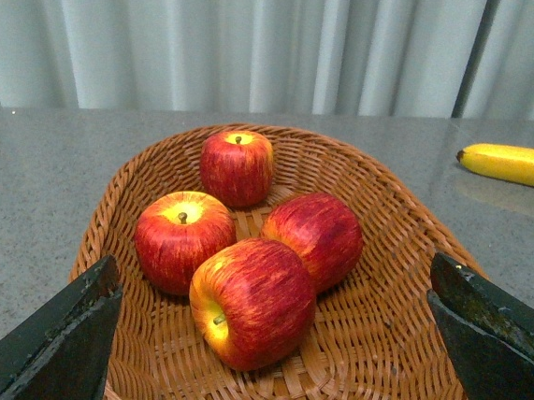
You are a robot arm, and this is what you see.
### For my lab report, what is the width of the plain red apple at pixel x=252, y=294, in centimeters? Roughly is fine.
7

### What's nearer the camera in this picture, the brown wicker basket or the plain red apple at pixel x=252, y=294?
plain red apple

